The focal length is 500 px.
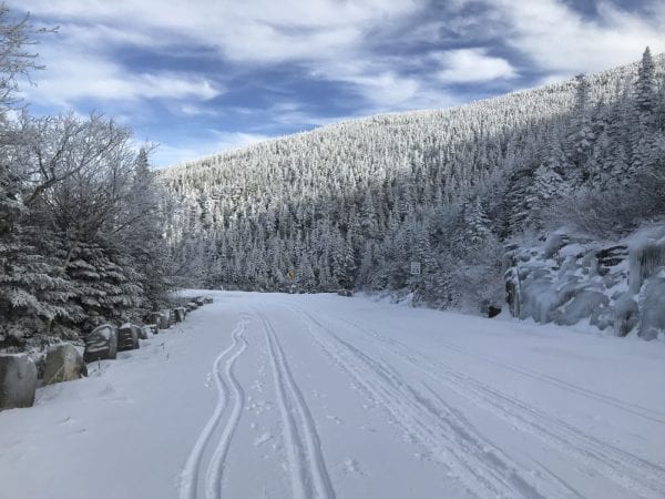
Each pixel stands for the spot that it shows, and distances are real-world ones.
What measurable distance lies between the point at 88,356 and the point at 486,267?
58.1ft

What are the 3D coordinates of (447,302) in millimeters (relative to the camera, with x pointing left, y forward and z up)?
(-6082, 26344, -2791)

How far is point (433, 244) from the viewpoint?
51.8 meters

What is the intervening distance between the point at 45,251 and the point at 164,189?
9955 mm

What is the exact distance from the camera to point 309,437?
508 cm

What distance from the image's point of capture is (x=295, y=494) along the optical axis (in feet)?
12.3

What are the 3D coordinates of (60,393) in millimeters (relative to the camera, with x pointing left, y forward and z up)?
(3872, 7070, -2043)

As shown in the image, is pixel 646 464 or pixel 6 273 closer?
pixel 646 464

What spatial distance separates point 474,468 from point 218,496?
2108mm

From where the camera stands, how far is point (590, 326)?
13.0m

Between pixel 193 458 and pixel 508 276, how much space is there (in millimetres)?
16738

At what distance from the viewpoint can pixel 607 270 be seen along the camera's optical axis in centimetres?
1421

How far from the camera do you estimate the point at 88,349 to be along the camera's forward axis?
10.5 m

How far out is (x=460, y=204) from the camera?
54250mm

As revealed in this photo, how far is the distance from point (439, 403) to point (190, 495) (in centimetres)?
355

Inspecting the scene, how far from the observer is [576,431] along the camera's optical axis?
16.9 feet

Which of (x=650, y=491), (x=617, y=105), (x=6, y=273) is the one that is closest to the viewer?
(x=650, y=491)

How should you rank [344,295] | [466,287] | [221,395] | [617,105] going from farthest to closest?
[344,295]
[617,105]
[466,287]
[221,395]

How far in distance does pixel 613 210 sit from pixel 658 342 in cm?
649

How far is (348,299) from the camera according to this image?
41688 mm

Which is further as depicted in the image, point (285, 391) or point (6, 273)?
point (6, 273)

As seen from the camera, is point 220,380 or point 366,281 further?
point 366,281

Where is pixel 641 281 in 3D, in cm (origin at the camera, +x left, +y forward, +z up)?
(-775, 1248, -79)
